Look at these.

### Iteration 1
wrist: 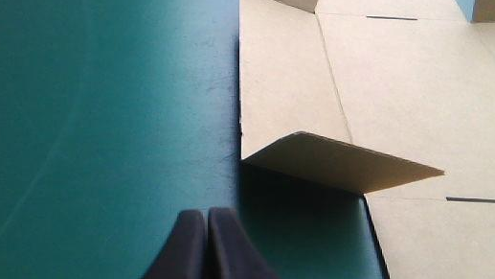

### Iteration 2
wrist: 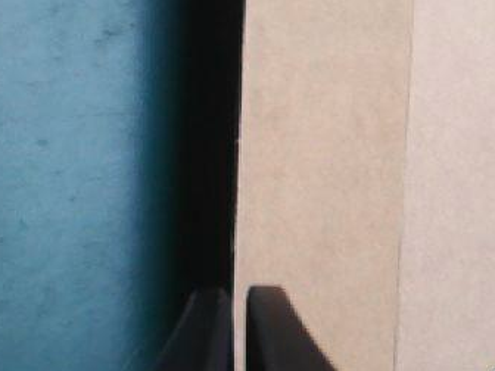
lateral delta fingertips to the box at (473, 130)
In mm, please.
Just about 100 mm right.
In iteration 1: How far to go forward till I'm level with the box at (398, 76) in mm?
About 353 mm.
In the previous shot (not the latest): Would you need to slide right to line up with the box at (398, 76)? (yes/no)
Yes
